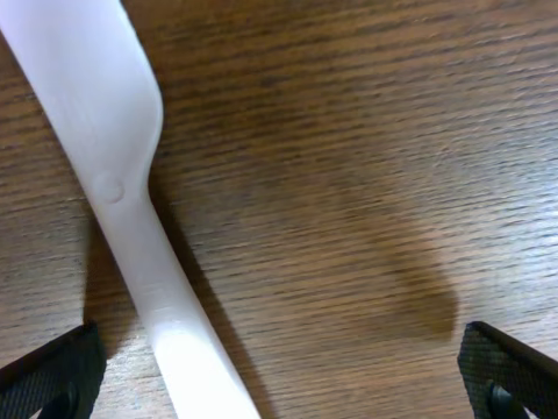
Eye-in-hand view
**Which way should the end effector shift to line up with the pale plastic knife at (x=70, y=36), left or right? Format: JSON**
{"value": "left"}

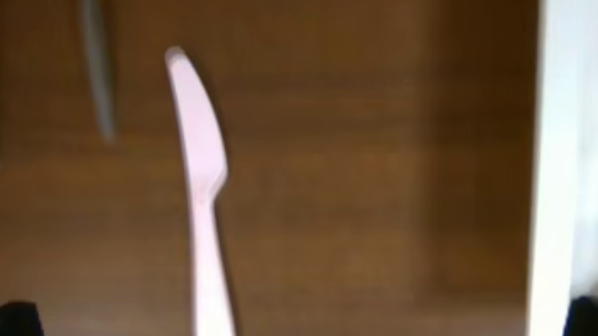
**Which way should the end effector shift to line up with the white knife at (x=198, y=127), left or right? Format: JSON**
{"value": "left"}

